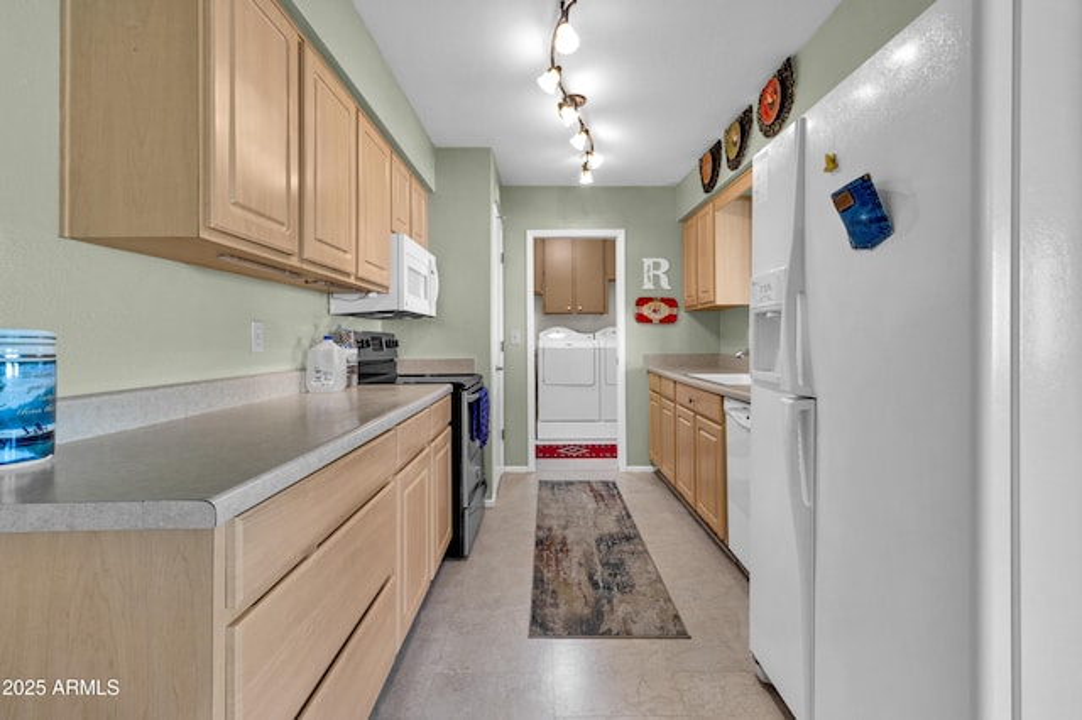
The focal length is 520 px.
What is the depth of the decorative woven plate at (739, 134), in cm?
311.1
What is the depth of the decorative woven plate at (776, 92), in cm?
259.2
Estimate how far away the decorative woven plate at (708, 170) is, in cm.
355.2
